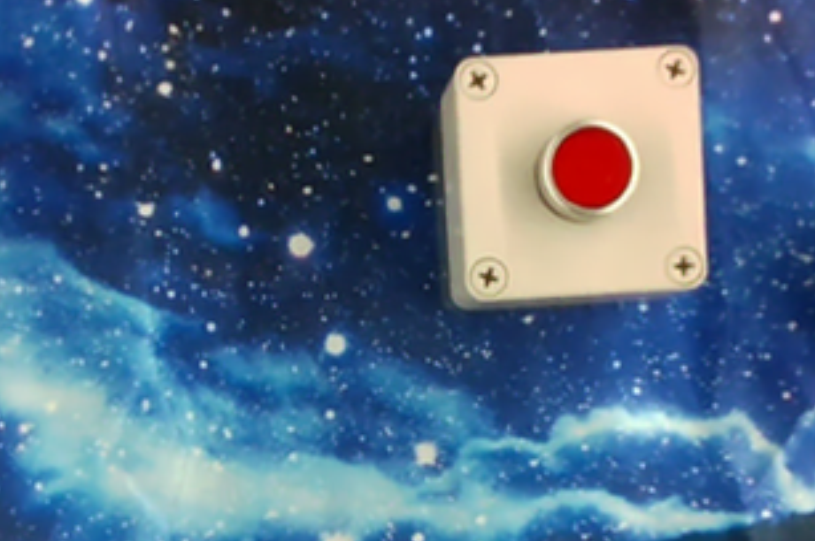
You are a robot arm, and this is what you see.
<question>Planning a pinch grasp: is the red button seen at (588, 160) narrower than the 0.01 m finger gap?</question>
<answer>no</answer>
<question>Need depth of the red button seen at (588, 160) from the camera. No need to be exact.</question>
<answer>35 cm, roughly.</answer>
